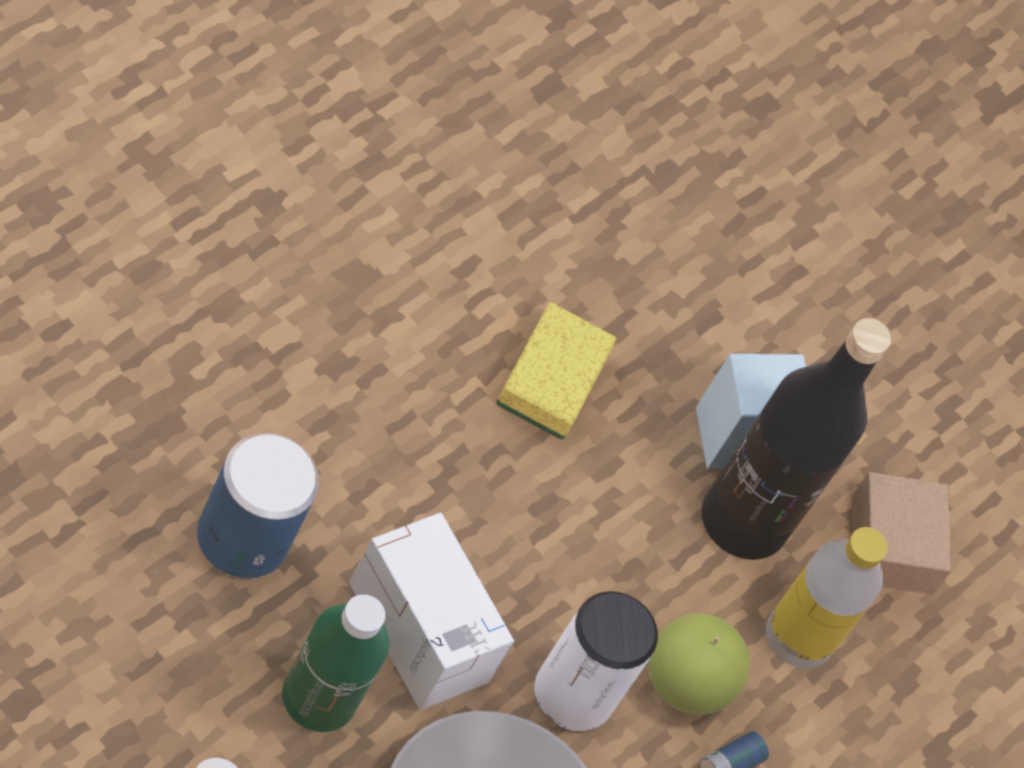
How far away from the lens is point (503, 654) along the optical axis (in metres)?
3.145

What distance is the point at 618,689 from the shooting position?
3129mm

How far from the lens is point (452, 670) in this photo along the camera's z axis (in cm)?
311.4

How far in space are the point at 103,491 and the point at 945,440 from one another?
725 mm

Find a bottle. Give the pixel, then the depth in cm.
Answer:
(793,449), 316.8 cm

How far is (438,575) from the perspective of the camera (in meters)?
3.139

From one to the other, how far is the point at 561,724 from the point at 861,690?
0.862 feet

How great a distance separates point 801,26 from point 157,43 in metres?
0.586

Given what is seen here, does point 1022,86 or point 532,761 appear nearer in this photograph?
point 532,761

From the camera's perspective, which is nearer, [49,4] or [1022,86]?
[49,4]

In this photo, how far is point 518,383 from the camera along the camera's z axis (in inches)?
129.97

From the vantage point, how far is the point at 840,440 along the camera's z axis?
3.156 meters

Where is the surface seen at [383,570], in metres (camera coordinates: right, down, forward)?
(-0.099, 0.143, 3.139)

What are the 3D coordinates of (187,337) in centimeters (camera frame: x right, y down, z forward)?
(-26.0, -3.7, 327.2)

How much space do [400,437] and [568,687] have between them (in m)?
0.272

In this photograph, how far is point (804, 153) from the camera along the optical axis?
3.534m

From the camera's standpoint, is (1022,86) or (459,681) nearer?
(459,681)

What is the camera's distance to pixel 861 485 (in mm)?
3350
